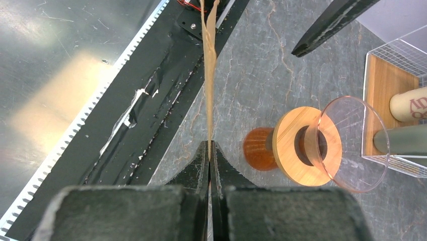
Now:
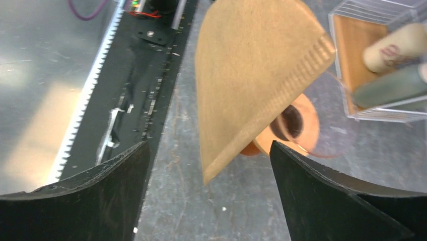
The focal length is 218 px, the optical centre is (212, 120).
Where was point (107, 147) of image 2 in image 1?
[122, 125]
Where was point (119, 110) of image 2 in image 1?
[143, 92]
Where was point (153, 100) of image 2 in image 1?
[179, 91]
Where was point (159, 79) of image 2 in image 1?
[190, 72]
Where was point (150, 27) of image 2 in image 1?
[194, 20]
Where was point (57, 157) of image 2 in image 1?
[73, 122]
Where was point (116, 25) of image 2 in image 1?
[162, 10]
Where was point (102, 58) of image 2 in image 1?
[141, 38]
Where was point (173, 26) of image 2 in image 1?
[217, 25]
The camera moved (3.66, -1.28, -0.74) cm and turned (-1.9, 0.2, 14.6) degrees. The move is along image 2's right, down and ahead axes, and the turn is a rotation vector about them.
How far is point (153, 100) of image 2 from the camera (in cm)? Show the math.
Match in image 1: (179, 91)
Lens distortion: small
Without the rotation = (179, 91) rotated by (1.9, -0.2, -14.6) degrees = (171, 93)
Disparity in x = 171 - 153 = 18 px
Pixels from centre = 171 - 212 = -41 px
Depth = (focal length * move right - pixels from centre * move ahead) / disparity = (218 * 3.66 - (-41) * (-0.74)) / 18 = (797.88 - 30.34) / 18 = 767.54 / 18 = 42.6 cm
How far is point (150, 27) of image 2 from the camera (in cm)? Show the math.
Match in image 1: (194, 20)
Lens distortion: small
Without the rotation = (194, 20) rotated by (1.9, -0.2, -14.6) degrees = (167, 19)
Disparity in x = 167 - 150 = 17 px
Pixels from centre = 167 - 212 = -45 px
Depth = (focal length * move right - pixels from centre * move ahead) / disparity = (218 * 3.66 - (-45) * (-0.74)) / 17 = (797.88 - 33.3) / 17 = 764.58 / 17 = 45.0 cm
